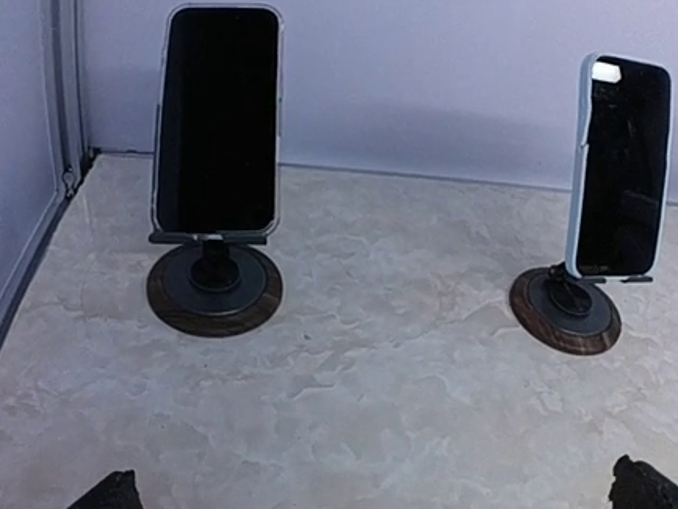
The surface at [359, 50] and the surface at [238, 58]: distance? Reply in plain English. roughly 197 mm
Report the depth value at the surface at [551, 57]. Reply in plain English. Around 496 mm.
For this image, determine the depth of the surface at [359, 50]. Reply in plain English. The depth is 483 mm.
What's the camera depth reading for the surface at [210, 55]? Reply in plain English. Roughly 313 mm.
